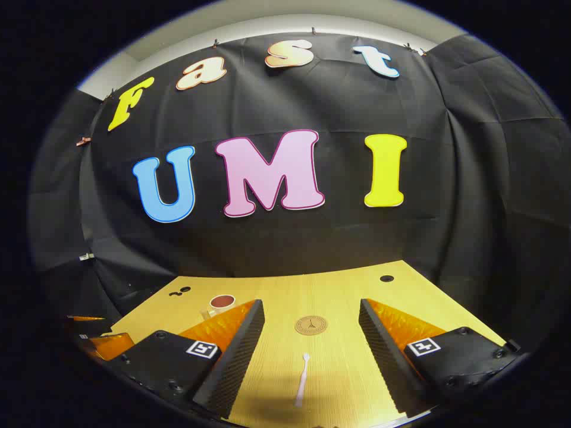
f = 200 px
Question: Looking at this photo, what's the depth of the surface at (147, 216)? Answer in centimetres. Leave out the unit.
Answer: 69.5

Question: Which is farther from the spot the photo was taken from, the surface at (364, 297) or the surface at (277, 346)?
Answer: surface at (364, 297)

Question: At what distance from the camera does the surface at (306, 119) appear? Answer in centimetres. Leave out the unit.
Answer: 60.3

